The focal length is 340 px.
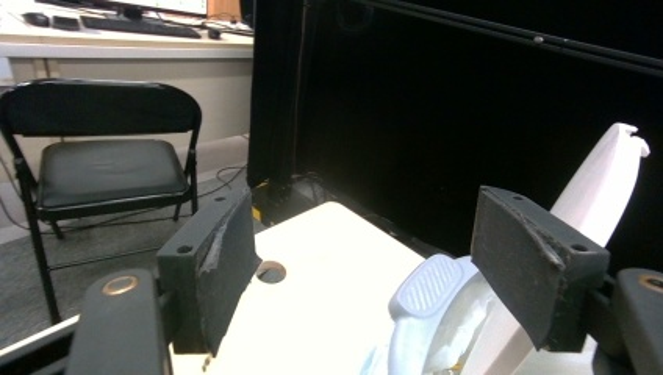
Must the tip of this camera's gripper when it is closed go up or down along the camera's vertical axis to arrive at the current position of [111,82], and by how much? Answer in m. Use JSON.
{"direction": "up", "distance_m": 0.261}

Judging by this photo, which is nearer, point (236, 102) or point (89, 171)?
point (89, 171)

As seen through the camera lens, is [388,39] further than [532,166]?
Yes

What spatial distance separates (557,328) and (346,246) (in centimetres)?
56.8

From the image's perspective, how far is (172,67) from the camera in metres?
1.50

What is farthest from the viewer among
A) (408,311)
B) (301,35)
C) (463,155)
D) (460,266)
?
(301,35)

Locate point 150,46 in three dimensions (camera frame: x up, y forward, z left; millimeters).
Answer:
(580, 1378, 740)

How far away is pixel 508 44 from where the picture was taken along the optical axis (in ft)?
3.46

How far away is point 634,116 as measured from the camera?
0.88 m

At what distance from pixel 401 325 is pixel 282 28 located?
4.649 ft

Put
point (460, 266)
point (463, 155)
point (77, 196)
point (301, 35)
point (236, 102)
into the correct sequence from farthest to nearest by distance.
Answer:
1. point (236, 102)
2. point (301, 35)
3. point (463, 155)
4. point (77, 196)
5. point (460, 266)

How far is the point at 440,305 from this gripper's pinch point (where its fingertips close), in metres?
0.12

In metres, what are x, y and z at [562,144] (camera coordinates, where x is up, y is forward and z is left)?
(0.130, 1.013, -0.692)

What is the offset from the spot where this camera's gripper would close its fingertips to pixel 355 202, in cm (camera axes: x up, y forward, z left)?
(-6.6, 161.7, -11.2)

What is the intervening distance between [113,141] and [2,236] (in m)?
0.56

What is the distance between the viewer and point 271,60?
4.708 ft

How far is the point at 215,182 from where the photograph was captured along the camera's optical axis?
6.554ft

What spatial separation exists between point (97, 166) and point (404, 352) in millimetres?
1245

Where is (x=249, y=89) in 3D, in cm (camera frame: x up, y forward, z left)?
(53.6, 185.3, 45.0)

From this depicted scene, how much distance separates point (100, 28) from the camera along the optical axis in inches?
53.26

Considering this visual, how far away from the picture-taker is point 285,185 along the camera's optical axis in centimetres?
190.3

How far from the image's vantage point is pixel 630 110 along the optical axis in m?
0.89

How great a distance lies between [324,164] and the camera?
5.965 ft

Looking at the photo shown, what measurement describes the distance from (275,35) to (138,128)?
701mm

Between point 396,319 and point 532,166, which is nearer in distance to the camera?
point 396,319

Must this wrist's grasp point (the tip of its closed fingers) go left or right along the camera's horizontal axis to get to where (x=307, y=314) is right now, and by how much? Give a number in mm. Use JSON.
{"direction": "left", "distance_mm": 44}

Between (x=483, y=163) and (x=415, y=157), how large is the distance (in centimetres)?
28.6
